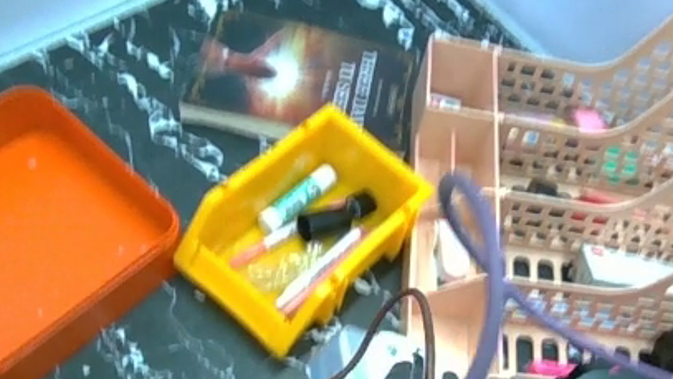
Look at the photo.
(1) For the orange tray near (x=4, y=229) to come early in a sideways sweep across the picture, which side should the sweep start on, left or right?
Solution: Left.
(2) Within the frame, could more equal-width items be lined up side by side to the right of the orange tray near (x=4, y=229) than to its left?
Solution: Yes.
